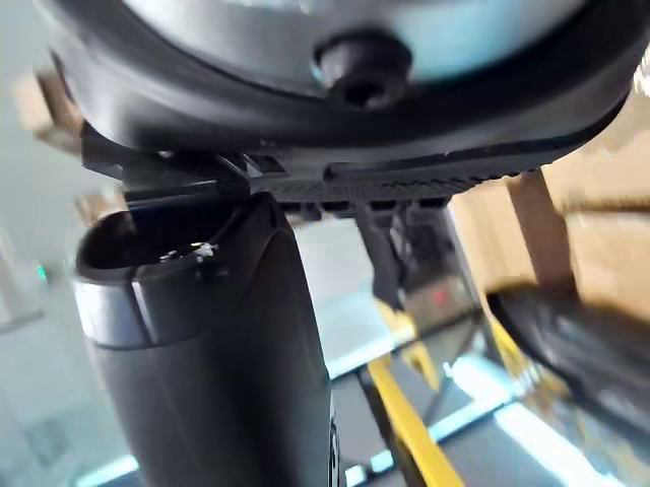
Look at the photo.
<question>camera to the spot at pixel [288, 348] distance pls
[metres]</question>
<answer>0.071 metres</answer>
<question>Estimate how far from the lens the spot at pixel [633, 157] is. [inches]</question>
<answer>9.6 inches</answer>
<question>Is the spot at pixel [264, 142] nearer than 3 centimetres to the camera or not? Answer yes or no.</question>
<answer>no</answer>
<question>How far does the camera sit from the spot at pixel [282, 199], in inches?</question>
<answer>3.3 inches</answer>
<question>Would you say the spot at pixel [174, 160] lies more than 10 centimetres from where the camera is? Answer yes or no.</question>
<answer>no</answer>
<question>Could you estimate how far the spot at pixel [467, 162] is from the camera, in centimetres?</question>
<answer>6.8 centimetres</answer>
